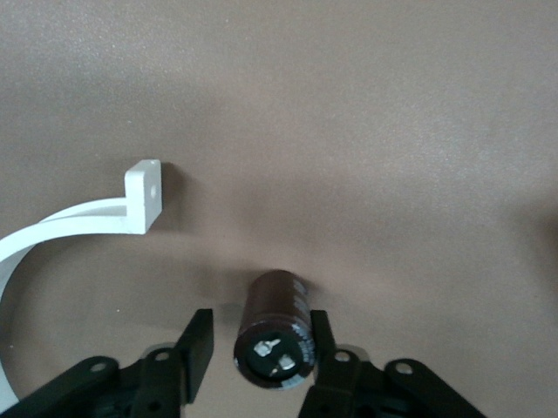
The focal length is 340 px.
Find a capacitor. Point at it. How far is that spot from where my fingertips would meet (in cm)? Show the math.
Where the fingertips would meet: at (260, 340), depth ≈ 16.4 cm
Capacitor: at (274, 328), depth ≈ 11.7 cm
Forward = object depth - fingertip depth = 11.7 - 16.4 = -4.7 cm
Right of the fingertips ≈ 0.8 cm
Down from the fingertips ≈ -2.2 cm
Total distance = sqrt(forward^2 + right^2 + down^2) = sqrt((-4.7)^2 + 0.8^2 + (-2.2)^2) = 5.3 cm
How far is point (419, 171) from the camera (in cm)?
14.7
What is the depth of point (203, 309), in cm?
16.0
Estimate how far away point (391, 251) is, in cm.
15.5
